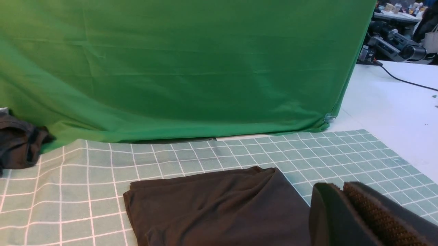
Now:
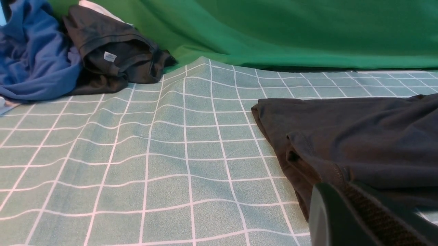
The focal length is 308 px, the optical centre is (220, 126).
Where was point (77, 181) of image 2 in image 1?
out of view
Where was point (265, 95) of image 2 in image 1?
[138, 175]
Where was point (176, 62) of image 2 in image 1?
[54, 138]
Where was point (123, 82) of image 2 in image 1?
out of view
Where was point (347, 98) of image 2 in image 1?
[204, 172]
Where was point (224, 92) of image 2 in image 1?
[100, 176]
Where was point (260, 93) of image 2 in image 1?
[133, 172]
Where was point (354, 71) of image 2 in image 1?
[214, 139]
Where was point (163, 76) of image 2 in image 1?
[40, 156]
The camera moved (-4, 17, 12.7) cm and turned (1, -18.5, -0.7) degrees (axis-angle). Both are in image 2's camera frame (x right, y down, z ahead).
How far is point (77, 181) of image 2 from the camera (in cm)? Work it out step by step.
In image 1: out of view, so can't triangulate
Depth ≈ 34.3 cm
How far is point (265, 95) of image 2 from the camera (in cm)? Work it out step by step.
In image 1: (138, 175)
Lens distortion: small
With the camera's turn undone = (138, 175) rotated by (-1, 18.5, 0.7) degrees = (239, 179)
Shift in y = 179 - 95 = 84 px
Pixels from centre = 179 - 126 = 53 px
Depth = (focal length * move down - pixels from centre * move ahead) / shift = (308 * 17 - 53 * 12.7) / 84 = (5236 - 673.1) / 84 = 4562.9 / 84 = 54.3 cm
